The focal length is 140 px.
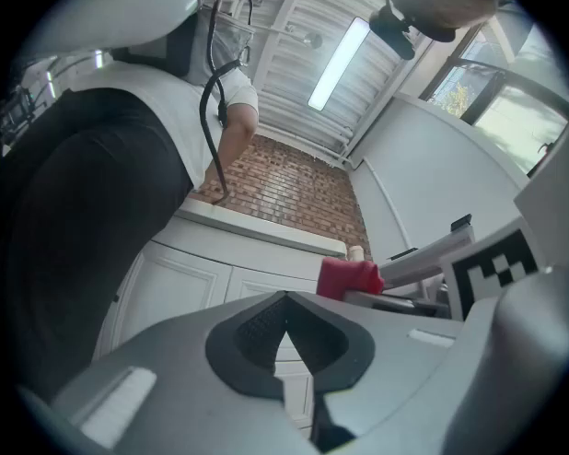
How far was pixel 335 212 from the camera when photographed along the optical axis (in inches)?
55.48

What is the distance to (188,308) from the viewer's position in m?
0.260

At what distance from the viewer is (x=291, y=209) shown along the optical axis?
1.189m

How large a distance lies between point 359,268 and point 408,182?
59.93 inches

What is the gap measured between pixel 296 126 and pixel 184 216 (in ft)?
7.338

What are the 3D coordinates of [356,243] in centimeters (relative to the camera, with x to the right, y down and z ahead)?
(71.9, 16.3, 128.8)

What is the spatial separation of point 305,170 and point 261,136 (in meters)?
0.812

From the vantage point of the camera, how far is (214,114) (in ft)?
0.785

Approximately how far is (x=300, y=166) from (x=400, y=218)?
1250mm

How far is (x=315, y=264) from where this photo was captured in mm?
432

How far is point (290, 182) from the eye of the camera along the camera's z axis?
137.8 centimetres

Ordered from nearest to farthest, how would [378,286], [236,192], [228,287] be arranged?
1. [378,286]
2. [228,287]
3. [236,192]

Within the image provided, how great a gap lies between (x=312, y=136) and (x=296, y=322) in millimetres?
2504

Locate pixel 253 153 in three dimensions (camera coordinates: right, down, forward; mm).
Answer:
(-346, -827, 1421)

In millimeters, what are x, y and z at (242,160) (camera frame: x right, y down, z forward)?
(-424, -674, 1291)

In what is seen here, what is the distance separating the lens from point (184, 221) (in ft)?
1.161

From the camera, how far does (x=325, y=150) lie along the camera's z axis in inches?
76.71

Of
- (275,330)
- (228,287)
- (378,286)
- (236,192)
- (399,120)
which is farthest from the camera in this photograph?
(399,120)

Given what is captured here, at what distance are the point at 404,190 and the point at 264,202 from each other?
1.345 m

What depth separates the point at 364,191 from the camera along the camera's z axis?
64.32 inches

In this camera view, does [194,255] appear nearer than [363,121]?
Yes

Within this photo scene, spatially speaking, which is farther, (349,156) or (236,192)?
(349,156)

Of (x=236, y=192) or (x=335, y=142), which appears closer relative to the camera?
(x=236, y=192)
